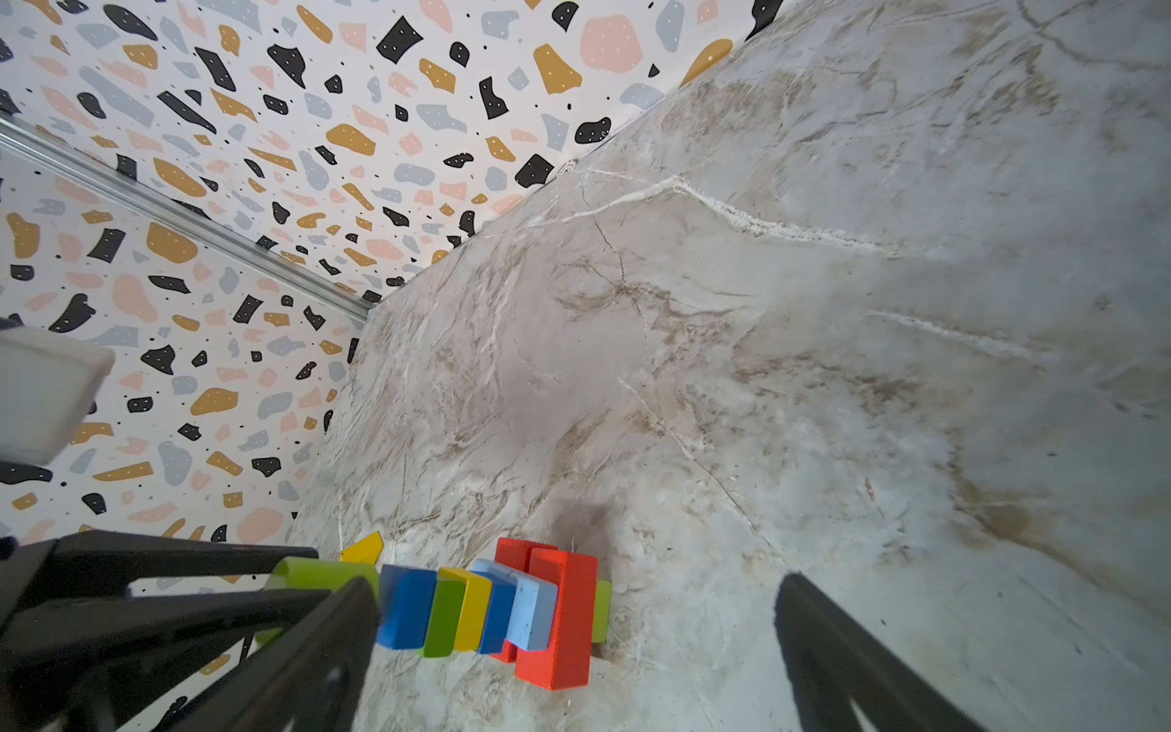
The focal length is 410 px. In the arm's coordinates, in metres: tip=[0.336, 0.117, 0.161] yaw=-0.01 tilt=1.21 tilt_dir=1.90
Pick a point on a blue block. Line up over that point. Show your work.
Blue block: pixel (408, 585)
Where the gripper would land: (787, 631)
Gap right in the picture ≈ -0.122 m
Gap up in the picture ≈ 0.016 m
Picture right, in the arm's axes = (cos(yaw), sin(yaw)) = (cos(-0.01), sin(-0.01)) = (1.000, -0.010)
Picture up, in the arm's axes = (-sin(yaw), cos(yaw)) = (0.010, 1.000)
Move = gap right × picture right + gap up × picture up = -0.122 × (1.000, -0.010) + 0.016 × (0.010, 1.000) = (-0.122, 0.017) m
New position = tip + move = (0.336, 0.117) + (-0.122, 0.017) = (0.214, 0.134) m
Distance to move = √((-0.122)² + 0.017²) = 0.123 m
Lined up before the move (within 0.02 m)? 0.123 ≥ 0.02, so no
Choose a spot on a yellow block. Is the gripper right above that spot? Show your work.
Yellow block: pixel (477, 590)
Where the gripper would land: (787, 631)
Gap right in the picture ≈ -0.119 m
Gap up in the picture ≈ 0.018 m
Picture right, in the arm's axes = (cos(yaw), sin(yaw)) = (cos(-0.01), sin(-0.01)) = (1.000, -0.010)
Picture up, in the arm's axes = (-sin(yaw), cos(yaw)) = (0.010, 1.000)
Move = gap right × picture right + gap up × picture up = -0.119 × (1.000, -0.010) + 0.018 × (0.010, 1.000) = (-0.119, 0.019) m
New position = tip + move = (0.336, 0.117) + (-0.119, 0.019) = (0.217, 0.136) m
Distance to move = √((-0.119)² + 0.019²) = 0.121 m
Lined up (within 0.02 m)? 0.121 ≥ 0.02, so no
